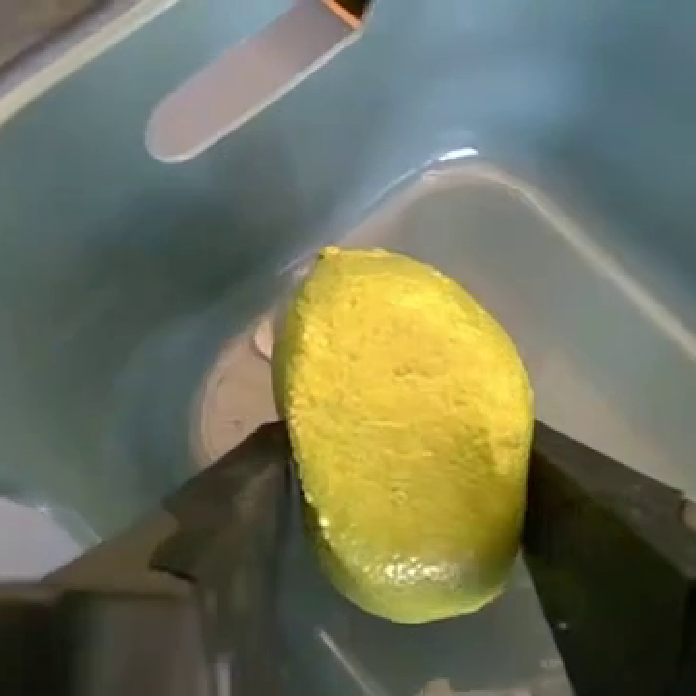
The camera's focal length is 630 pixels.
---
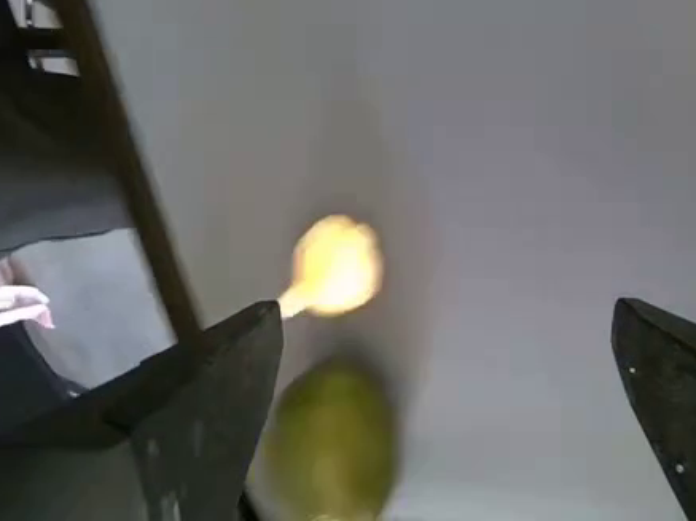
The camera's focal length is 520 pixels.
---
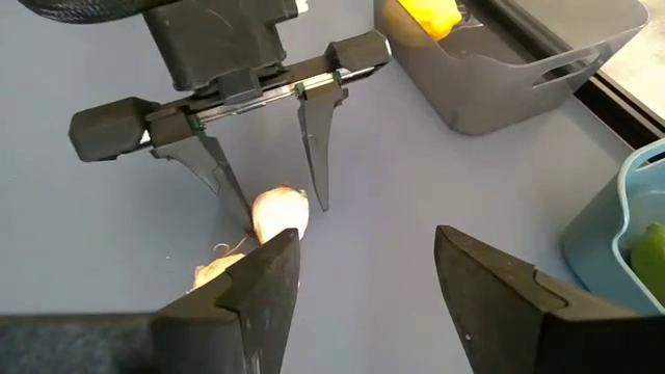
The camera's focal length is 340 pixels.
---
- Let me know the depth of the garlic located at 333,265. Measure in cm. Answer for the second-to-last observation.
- 20.6 centimeters.
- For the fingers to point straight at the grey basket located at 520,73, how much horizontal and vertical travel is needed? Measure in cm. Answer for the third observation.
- Right: 11.3 centimeters and up: 4.9 centimeters.
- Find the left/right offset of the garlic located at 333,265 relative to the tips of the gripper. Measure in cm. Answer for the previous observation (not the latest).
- Left: 4.1 centimeters.
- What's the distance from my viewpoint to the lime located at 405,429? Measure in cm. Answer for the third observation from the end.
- 9.2 centimeters.
